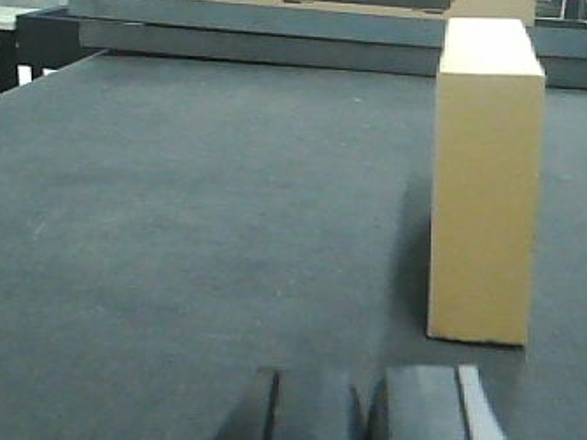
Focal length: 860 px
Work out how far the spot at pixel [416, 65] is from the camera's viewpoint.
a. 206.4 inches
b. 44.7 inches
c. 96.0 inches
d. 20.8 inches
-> b.
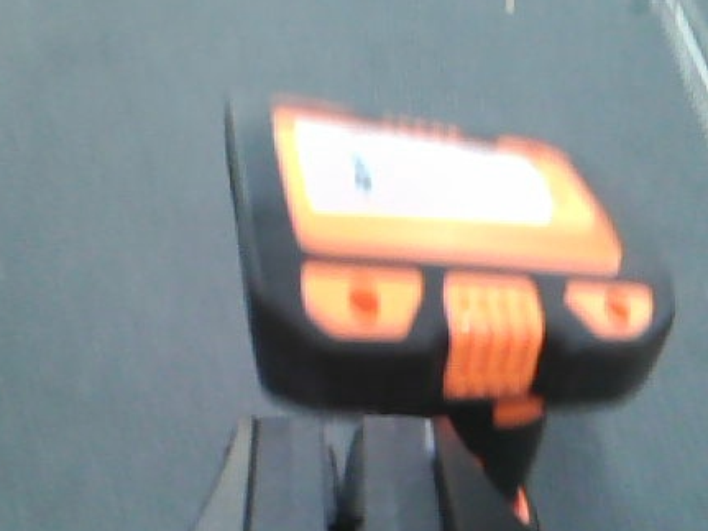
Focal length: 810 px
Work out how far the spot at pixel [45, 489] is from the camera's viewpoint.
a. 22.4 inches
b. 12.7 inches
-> b.
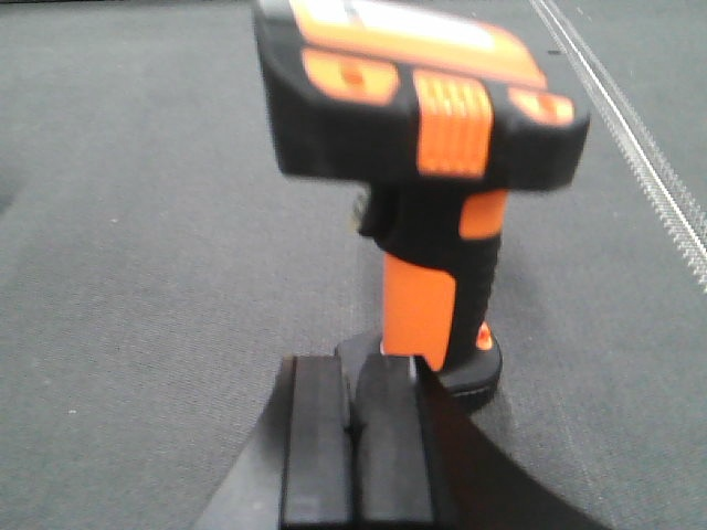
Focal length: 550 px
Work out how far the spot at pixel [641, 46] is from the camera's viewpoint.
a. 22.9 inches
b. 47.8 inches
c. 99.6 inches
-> a.
